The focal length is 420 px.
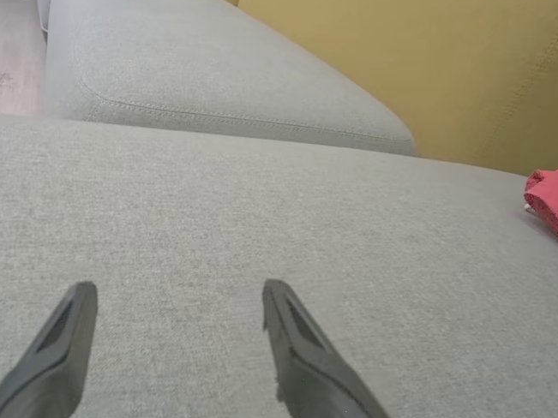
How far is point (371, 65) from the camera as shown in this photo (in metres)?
0.93

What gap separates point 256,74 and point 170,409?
0.58 meters

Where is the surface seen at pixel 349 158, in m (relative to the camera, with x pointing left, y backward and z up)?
(-0.062, -0.419, 0.046)

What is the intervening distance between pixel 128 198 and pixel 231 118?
13.75 inches

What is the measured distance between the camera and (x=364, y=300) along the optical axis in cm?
21.9

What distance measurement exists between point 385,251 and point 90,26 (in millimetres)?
646

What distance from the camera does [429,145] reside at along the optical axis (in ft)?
2.62

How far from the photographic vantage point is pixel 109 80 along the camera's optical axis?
513 mm

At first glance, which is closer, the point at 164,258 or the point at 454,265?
the point at 164,258

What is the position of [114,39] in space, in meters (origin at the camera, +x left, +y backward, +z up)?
(0.244, -0.618, 0.256)

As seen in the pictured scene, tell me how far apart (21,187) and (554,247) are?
384 mm

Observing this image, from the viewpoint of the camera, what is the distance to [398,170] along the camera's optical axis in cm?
43.2

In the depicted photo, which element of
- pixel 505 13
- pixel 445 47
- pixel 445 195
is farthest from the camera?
pixel 445 47

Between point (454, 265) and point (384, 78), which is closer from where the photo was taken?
point (454, 265)

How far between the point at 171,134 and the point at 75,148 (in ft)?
0.32

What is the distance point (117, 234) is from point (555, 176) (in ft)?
1.18

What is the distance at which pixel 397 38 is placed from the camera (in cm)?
88.6

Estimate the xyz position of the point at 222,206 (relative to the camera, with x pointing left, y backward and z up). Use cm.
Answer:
(3.3, -24.9, 0.1)

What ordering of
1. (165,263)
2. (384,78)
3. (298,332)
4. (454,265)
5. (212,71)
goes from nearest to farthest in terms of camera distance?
(298,332), (165,263), (454,265), (212,71), (384,78)

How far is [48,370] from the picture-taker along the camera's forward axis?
0.07 meters

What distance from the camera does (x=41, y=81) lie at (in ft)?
4.24

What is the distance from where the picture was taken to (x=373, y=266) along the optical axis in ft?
0.81
